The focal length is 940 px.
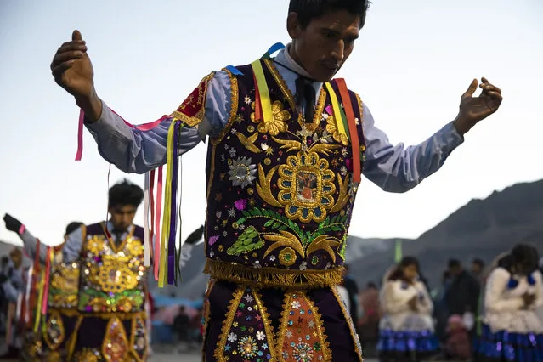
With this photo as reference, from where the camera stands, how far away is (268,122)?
3.71 metres

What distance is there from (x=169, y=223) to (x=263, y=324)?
54 cm

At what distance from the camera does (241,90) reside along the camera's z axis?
3.76 meters

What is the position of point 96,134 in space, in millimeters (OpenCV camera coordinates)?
(-642, -170, 3453)

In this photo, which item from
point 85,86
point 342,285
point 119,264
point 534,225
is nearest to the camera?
point 85,86

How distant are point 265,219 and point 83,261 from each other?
5.51 metres

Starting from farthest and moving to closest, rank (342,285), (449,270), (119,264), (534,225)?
1. (534,225)
2. (449,270)
3. (342,285)
4. (119,264)

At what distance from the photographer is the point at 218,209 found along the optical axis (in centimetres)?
370

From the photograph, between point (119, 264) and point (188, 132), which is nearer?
point (188, 132)

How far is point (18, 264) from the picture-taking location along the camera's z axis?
697 inches

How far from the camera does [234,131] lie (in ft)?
12.1

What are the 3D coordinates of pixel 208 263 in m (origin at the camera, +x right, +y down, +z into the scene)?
(-0.25, 0.33, 3.77)

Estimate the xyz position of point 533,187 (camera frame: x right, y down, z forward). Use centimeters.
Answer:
(719, 18, 2588)

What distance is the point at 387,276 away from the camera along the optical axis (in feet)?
43.7

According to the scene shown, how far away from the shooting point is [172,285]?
149 inches

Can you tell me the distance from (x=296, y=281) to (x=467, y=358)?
12599 mm

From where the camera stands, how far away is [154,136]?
364cm

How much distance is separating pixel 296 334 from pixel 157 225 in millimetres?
696

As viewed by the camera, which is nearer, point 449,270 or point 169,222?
point 169,222

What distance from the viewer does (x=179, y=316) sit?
1888 cm

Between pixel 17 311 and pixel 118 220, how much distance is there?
7868mm

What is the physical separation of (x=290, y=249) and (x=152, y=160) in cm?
63

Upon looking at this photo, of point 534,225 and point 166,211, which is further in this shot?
point 534,225
